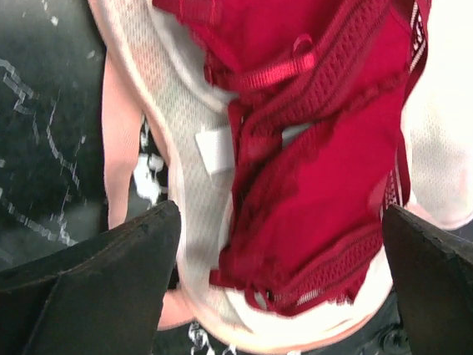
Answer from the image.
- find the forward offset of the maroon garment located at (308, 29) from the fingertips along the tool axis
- 6.6 cm
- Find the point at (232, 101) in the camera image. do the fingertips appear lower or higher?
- lower
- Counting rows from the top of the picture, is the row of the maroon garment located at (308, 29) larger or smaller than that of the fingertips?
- smaller
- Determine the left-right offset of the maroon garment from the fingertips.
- right by 1.2 cm
